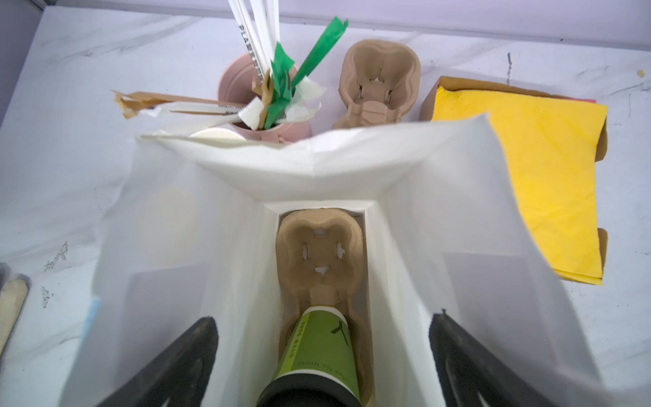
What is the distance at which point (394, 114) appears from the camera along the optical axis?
1.002ft

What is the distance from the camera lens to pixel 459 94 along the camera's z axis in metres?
0.302

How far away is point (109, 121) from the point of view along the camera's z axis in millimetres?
381

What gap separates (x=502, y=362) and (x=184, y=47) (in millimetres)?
528

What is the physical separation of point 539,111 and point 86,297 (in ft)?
2.171

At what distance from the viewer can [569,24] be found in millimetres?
359

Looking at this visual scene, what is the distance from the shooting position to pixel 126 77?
394mm

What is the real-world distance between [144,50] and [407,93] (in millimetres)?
450

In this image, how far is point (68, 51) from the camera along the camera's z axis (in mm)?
410

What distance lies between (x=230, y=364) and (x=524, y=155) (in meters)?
0.368

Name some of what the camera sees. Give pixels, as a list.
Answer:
- pulp carrier (324, 255)
- bag (422, 229)

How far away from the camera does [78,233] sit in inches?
13.76

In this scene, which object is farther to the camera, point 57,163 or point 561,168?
point 57,163

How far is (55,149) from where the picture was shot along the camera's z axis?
1.237ft

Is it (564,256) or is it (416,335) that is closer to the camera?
(416,335)

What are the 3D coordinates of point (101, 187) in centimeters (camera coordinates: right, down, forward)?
(-34.8, -1.5, 36.1)

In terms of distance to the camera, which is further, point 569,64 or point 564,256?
point 569,64

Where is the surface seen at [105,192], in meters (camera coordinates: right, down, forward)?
(-0.340, -0.006, 0.359)
